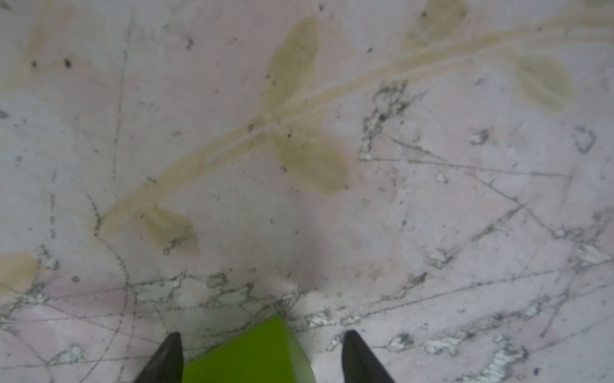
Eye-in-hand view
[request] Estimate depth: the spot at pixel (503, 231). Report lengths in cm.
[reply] 12.5 cm
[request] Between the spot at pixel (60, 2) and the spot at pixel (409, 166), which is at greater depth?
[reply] the spot at pixel (409, 166)
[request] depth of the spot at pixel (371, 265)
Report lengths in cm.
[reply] 11.5 cm
